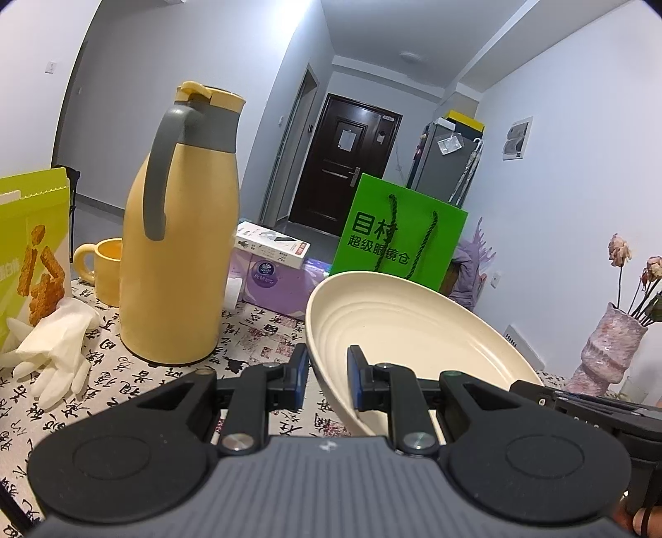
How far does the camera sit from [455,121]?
9.192 ft

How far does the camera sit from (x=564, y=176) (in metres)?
1.277

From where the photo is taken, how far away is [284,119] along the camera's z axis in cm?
308.6

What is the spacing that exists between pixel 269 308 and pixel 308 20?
10.194 feet

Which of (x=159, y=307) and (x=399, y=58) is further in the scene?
(x=399, y=58)

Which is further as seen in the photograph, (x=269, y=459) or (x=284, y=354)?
(x=284, y=354)

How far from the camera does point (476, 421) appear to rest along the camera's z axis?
0.201 ft

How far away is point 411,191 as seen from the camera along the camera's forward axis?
0.439 m

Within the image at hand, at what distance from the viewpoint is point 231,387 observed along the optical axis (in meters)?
0.093

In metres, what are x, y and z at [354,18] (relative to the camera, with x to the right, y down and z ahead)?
(0.285, -2.869, 2.557)

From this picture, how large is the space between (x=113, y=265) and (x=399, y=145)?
4.824 meters

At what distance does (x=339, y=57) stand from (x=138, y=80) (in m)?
2.979

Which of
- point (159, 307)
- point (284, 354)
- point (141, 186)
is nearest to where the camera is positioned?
point (141, 186)

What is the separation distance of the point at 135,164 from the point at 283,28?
6.501 ft

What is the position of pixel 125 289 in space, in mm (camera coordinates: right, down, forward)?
(-238, 18, 303)

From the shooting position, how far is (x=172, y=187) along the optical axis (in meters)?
0.263

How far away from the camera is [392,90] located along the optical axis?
4211 mm

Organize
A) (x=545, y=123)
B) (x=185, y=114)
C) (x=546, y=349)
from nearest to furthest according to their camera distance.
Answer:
(x=185, y=114) → (x=546, y=349) → (x=545, y=123)

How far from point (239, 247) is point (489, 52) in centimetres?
302.6

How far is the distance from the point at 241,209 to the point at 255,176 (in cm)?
36.7

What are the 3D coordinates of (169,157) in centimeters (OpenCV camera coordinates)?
(-13.4, -9.8, 22.0)

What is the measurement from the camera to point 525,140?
1.770 meters

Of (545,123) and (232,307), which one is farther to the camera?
(545,123)
